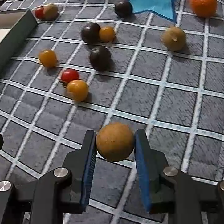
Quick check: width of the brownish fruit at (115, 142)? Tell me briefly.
Something like 0.9 inches.

